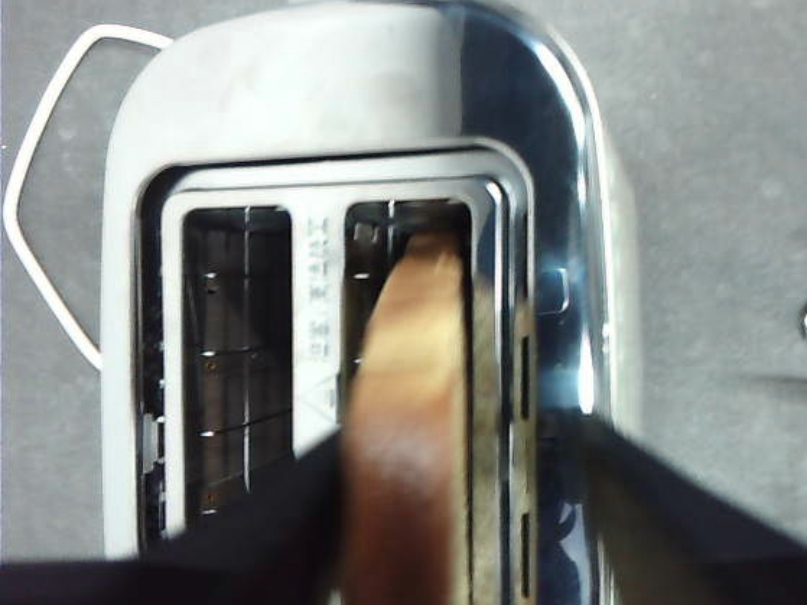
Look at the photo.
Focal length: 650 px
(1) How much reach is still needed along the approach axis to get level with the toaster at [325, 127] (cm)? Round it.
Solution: About 8 centimetres, forward only.
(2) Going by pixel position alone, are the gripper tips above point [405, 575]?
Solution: Yes.
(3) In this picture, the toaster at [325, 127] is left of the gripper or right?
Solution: Left, that's it.
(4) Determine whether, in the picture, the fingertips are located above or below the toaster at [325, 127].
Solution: The fingertips appear below the toaster at [325, 127] in the picture.
